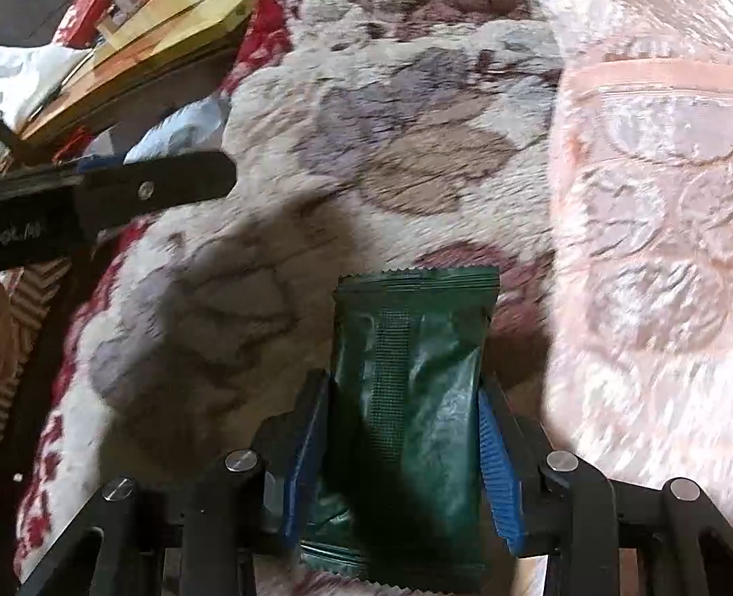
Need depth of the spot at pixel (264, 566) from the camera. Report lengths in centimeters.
approximately 13.6 centimeters
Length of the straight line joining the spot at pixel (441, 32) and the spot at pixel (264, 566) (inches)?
approximately 13.2 inches
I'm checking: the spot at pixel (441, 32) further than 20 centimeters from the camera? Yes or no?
yes
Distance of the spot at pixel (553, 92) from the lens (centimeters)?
approximately 18.8 centimeters
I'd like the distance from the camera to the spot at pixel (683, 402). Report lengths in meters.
approximately 0.075 meters
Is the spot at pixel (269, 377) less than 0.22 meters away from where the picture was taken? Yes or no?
yes
